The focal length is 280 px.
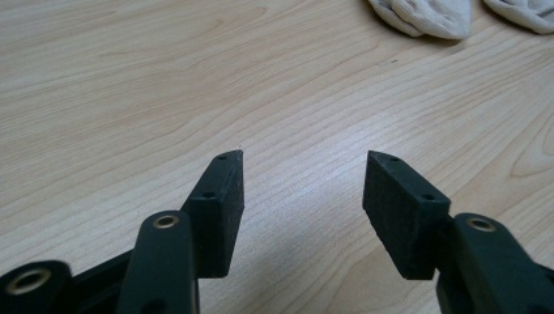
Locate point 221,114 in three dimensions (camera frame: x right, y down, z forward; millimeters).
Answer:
(-36, -27, 182)

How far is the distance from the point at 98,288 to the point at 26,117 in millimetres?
175

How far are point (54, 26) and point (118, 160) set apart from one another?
161 millimetres

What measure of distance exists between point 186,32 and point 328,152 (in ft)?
0.522

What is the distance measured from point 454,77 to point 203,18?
20.5cm

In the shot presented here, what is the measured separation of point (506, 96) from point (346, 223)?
153 mm

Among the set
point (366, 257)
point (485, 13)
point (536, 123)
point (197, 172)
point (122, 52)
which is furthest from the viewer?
point (485, 13)

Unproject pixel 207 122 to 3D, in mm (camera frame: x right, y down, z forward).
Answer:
(-44, -22, 178)

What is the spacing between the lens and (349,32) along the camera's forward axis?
9.23 inches

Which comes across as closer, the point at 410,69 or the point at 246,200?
the point at 246,200

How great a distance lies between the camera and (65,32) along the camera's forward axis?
0.230 m

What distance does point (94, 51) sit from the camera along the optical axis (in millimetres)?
217

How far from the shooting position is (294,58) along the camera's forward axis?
0.214 meters

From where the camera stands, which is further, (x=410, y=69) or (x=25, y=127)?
(x=410, y=69)

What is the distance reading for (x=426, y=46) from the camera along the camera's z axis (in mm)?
225

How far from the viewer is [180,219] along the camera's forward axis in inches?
2.72

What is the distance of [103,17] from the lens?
9.53 inches

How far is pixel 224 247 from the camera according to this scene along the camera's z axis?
77mm

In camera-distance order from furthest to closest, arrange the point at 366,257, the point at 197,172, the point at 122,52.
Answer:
the point at 122,52 > the point at 197,172 > the point at 366,257

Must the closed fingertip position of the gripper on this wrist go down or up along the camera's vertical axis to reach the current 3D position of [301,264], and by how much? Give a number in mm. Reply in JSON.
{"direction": "down", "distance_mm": 42}

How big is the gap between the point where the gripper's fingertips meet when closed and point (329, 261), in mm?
47

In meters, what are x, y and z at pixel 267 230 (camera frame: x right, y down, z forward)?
(-0.005, 0.036, 0.140)

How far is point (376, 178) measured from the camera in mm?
93

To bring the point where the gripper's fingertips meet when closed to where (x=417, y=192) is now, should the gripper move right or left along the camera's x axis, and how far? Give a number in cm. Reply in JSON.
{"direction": "right", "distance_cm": 2.7}

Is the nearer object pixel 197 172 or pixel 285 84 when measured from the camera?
pixel 197 172

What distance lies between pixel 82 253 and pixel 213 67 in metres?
0.141

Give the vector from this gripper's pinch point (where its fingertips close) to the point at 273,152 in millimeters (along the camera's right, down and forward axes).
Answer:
(-12, -10, 52)
